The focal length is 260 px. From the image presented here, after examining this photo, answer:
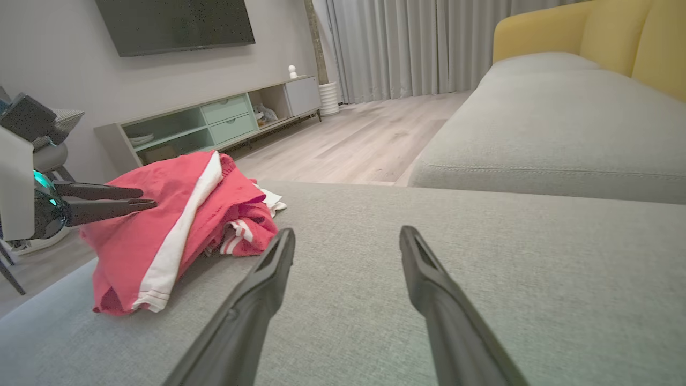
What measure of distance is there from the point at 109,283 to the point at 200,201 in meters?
0.115

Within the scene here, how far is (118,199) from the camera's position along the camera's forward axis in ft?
0.996

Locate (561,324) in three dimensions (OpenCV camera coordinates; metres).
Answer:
(0.128, 0.065, 0.151)

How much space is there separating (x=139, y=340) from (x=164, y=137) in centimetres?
206.4

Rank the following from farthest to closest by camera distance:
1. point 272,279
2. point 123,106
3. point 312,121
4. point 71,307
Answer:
point 312,121, point 123,106, point 71,307, point 272,279

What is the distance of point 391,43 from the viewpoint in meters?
3.221

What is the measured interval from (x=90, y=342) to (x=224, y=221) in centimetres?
15.6

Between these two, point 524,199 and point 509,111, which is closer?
point 524,199

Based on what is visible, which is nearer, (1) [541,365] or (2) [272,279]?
(2) [272,279]

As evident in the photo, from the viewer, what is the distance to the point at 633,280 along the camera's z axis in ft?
0.545

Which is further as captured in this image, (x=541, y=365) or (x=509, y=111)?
(x=509, y=111)

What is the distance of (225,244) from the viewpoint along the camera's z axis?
11.34 inches

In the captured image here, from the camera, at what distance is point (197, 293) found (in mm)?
247

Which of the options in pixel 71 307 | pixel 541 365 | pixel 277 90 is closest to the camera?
pixel 541 365

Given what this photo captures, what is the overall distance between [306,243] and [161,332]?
0.147 metres

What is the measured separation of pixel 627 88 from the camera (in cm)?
69.1

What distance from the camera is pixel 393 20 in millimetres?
3086

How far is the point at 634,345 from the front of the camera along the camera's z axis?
132 mm

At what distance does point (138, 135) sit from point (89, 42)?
0.610 m

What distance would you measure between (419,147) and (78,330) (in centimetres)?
167.7

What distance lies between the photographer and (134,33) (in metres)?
1.692

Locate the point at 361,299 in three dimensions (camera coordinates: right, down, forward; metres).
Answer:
(0.013, 0.064, 0.199)

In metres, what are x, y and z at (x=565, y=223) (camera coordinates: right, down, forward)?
(0.201, 0.008, 0.235)
